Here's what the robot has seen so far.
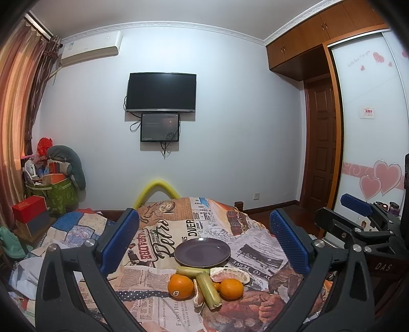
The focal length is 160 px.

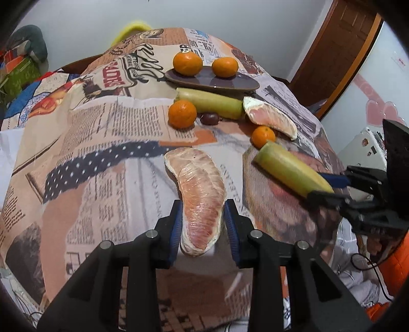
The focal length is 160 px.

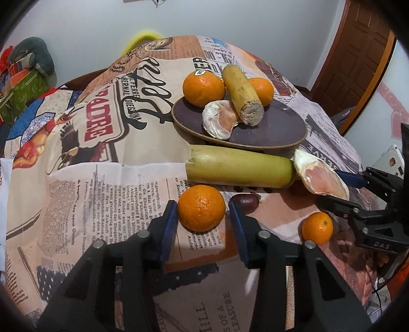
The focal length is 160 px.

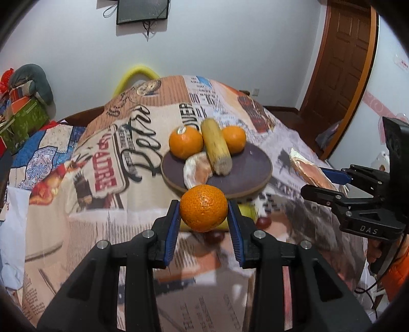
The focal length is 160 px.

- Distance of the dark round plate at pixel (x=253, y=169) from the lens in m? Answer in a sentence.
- The camera is separated from the dark round plate at pixel (x=253, y=169) by 0.27 m.
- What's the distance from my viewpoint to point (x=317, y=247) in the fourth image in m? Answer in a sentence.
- The camera is separated from point (x=317, y=247) in the fourth image by 0.17 m.
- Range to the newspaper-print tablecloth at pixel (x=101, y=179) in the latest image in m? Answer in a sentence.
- Along the camera's viewing axis, the newspaper-print tablecloth at pixel (x=101, y=179) in the latest image is 0.22 m out.
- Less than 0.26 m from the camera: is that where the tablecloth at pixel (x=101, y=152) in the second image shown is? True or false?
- true
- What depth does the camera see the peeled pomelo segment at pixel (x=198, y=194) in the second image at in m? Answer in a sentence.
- The distance from the camera to the peeled pomelo segment at pixel (x=198, y=194) in the second image is 0.12 m.
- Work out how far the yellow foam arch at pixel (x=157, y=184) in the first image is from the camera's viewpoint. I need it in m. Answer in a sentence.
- The depth of the yellow foam arch at pixel (x=157, y=184) in the first image is 1.61 m.
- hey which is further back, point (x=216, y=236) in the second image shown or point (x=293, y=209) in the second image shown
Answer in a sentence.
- Between point (x=293, y=209) in the second image shown and point (x=216, y=236) in the second image shown, the one that lies farther from the camera is point (x=293, y=209) in the second image shown.
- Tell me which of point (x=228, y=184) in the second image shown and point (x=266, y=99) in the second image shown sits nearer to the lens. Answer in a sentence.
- Weighing point (x=228, y=184) in the second image shown against point (x=266, y=99) in the second image shown for camera distance, the nearer is point (x=228, y=184) in the second image shown.
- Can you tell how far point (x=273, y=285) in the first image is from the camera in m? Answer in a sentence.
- The z-distance from the camera to point (x=273, y=285) in the first image is 0.31 m.
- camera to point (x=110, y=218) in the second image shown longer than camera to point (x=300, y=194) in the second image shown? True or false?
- false
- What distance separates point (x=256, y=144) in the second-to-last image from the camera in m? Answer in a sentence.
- Relative to the camera, point (x=256, y=144) in the second-to-last image sits at a depth of 0.17 m.
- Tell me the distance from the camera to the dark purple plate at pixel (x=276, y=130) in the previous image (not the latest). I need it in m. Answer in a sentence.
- The estimated depth of the dark purple plate at pixel (x=276, y=130) in the previous image (not the latest) from the camera is 0.20 m.
